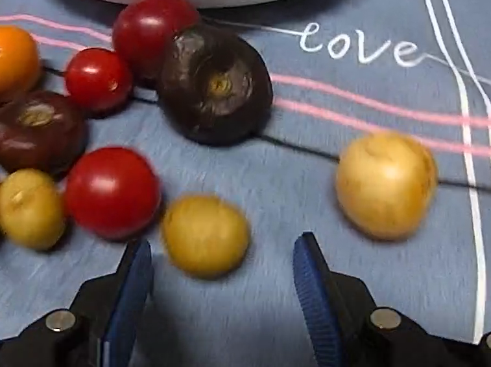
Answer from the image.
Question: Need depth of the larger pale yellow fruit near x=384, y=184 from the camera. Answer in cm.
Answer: I'd say 12 centimeters.

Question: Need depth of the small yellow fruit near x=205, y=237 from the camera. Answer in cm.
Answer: I'd say 12 centimeters.

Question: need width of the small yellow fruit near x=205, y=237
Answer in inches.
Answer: Best guess: 1 inch.

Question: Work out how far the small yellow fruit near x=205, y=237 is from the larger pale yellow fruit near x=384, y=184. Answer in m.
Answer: 0.06 meters

